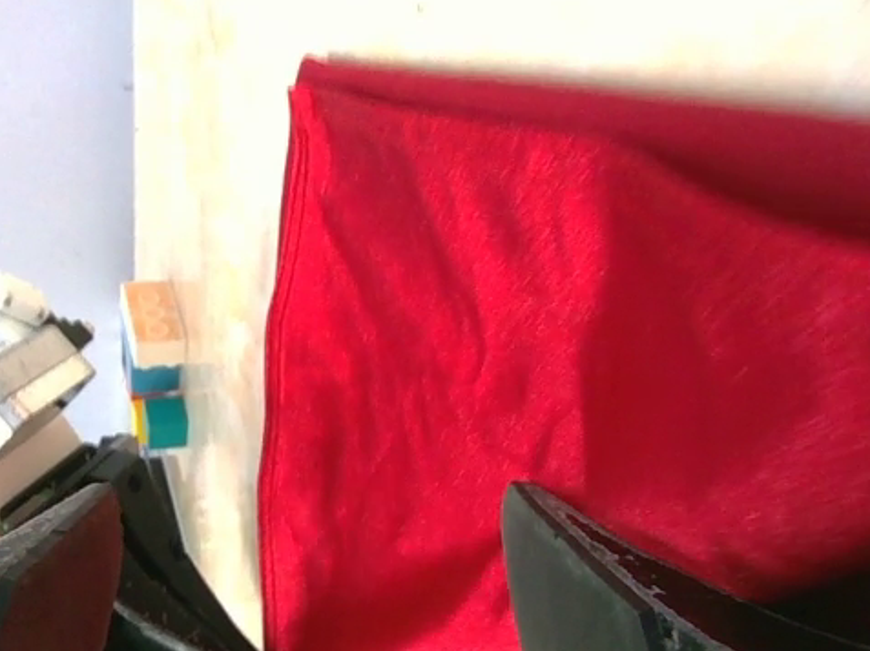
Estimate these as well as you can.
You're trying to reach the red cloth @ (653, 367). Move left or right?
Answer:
right
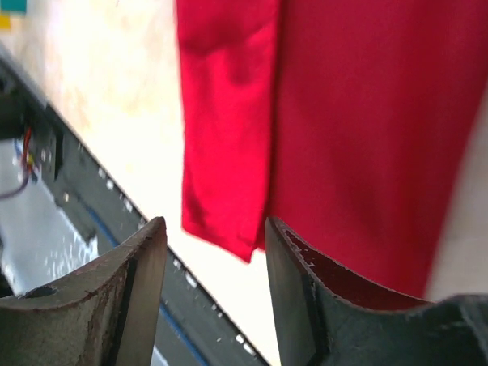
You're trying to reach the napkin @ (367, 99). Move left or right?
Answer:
right
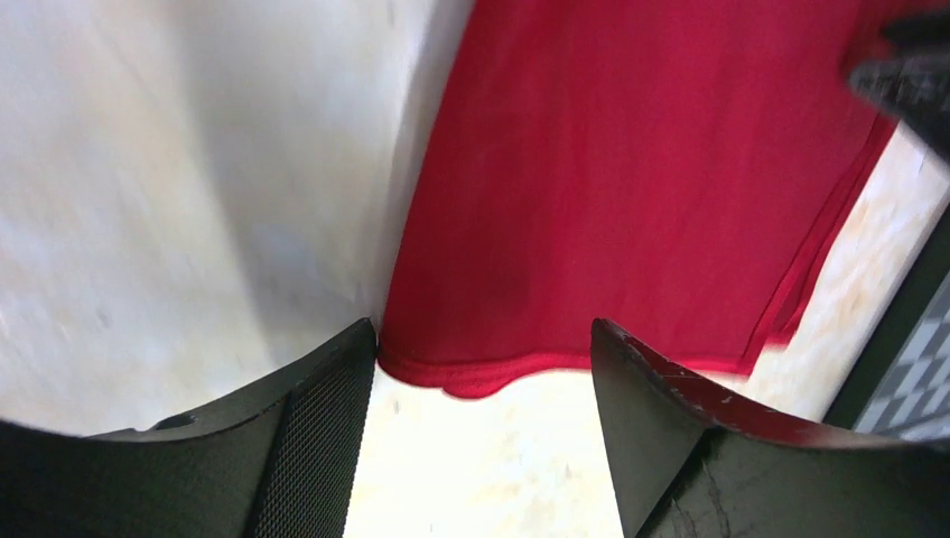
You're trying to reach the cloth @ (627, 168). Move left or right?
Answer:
right
